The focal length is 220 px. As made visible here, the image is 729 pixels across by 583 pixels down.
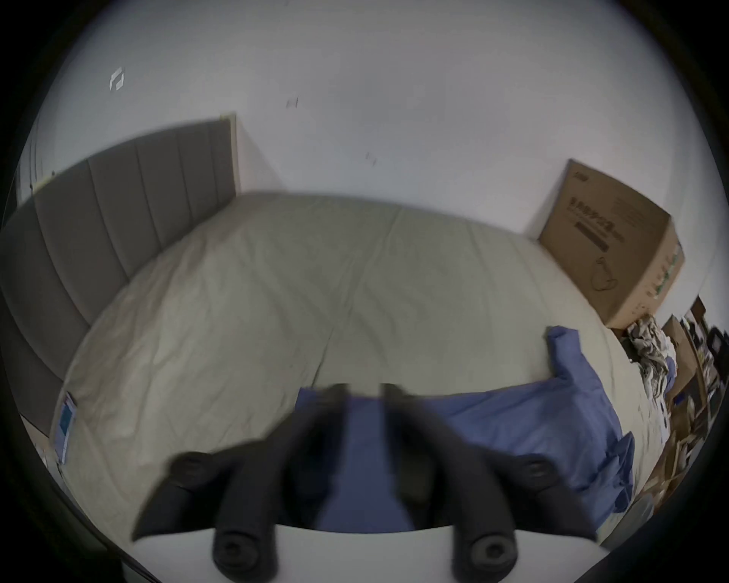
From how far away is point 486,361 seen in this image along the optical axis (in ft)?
1.034

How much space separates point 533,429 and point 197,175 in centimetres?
106.1

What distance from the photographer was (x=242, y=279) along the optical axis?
38.8 centimetres

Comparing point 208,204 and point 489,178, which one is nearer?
point 208,204

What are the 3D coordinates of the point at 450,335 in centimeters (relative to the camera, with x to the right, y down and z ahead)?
(14.8, 7.4, 34.9)

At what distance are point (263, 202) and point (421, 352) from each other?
0.766 metres

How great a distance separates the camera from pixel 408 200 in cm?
85.4

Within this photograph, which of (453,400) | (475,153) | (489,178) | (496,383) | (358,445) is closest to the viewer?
(358,445)

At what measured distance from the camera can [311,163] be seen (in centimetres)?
76.6

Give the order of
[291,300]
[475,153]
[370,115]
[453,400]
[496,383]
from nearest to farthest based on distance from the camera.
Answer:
1. [453,400]
2. [496,383]
3. [291,300]
4. [370,115]
5. [475,153]

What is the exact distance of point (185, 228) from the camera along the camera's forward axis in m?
0.519

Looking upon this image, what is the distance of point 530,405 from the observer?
0.809 ft

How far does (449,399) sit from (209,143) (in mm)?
988

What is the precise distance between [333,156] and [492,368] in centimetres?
87.3

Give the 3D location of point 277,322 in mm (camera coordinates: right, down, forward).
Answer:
(-140, 49, 323)

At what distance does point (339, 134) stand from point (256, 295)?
2.316ft

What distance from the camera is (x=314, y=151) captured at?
0.734 m

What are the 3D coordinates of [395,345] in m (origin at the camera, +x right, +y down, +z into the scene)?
(0.047, 0.081, 0.322)

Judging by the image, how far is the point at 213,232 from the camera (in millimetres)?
524

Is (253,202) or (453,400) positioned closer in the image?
(453,400)

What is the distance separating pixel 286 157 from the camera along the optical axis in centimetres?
74.5

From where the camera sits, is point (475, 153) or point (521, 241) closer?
point (475, 153)

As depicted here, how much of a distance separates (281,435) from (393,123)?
0.917 m
